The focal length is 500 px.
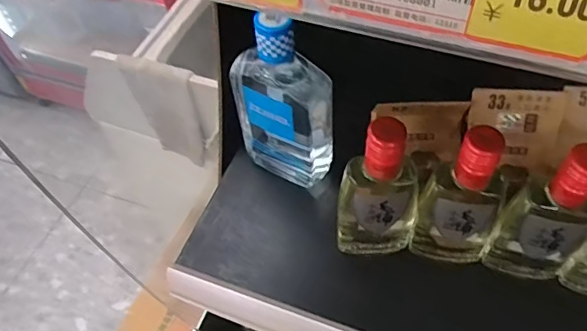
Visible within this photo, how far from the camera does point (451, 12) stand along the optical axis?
4.75 inches

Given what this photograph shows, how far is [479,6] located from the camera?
11.7cm

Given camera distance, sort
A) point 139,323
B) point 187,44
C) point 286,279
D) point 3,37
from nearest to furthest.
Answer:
point 286,279 < point 139,323 < point 187,44 < point 3,37

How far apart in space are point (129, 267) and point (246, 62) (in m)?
1.664

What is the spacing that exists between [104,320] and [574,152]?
1754 millimetres

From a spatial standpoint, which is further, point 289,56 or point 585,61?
point 289,56

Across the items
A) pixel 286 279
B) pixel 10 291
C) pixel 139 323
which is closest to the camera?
pixel 286 279

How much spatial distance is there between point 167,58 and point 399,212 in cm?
84.0

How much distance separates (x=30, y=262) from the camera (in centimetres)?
182.6

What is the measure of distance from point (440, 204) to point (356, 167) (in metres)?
0.069

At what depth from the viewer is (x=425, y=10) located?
0.404 ft

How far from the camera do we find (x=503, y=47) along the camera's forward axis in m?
0.122

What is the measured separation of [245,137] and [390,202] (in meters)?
0.176

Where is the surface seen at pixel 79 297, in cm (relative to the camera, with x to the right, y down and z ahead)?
(-71.5, 44.2, 172.8)

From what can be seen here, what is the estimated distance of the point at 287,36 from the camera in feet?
1.212

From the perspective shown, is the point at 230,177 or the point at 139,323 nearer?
the point at 230,177

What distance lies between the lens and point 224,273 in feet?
1.494

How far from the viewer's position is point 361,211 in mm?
391

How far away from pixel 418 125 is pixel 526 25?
0.891ft

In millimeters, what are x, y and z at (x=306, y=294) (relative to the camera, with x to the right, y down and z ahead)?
(12, 123, 482)

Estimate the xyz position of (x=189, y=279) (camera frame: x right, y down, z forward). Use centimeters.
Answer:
(-8.9, 9.7, 43.7)

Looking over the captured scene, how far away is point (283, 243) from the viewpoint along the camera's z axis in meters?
0.491
